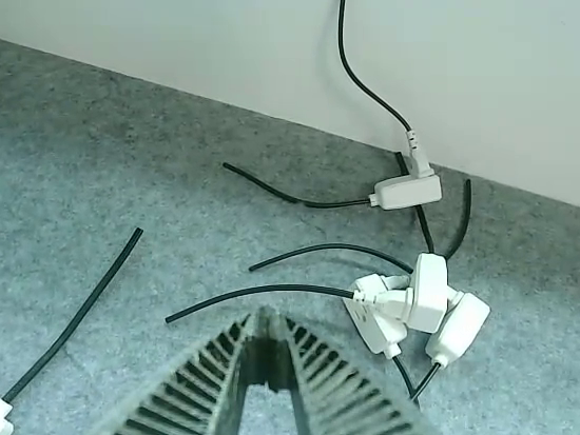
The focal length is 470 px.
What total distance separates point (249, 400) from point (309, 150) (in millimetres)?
222

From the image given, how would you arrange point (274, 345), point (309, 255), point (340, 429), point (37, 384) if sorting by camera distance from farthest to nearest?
point (309, 255)
point (37, 384)
point (274, 345)
point (340, 429)

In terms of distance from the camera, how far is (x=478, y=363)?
34.0cm

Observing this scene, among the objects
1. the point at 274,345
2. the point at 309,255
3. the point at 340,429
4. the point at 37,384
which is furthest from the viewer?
the point at 309,255

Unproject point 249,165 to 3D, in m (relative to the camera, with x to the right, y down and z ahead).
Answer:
(-0.035, -0.044, 0.409)

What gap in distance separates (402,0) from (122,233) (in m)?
0.26

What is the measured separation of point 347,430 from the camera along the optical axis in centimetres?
8.7

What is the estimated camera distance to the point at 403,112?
0.40m

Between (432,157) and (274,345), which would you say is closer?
(274,345)

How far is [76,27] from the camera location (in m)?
0.43

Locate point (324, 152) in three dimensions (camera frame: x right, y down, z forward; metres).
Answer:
(0.031, -0.059, 0.430)

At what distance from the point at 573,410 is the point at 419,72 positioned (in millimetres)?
273

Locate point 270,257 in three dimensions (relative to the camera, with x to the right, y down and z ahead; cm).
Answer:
(-1.5, 3.1, 36.4)

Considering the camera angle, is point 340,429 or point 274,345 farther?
point 274,345

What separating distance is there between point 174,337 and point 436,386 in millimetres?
183

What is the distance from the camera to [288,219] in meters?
0.39

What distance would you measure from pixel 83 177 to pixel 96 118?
63 mm

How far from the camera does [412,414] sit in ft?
0.29

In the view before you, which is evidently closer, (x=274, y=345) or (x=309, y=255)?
(x=274, y=345)

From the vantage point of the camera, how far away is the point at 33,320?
31.3cm

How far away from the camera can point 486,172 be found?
1.415 ft

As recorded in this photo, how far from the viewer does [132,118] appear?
0.42 meters

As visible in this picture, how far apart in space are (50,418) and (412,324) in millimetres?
229
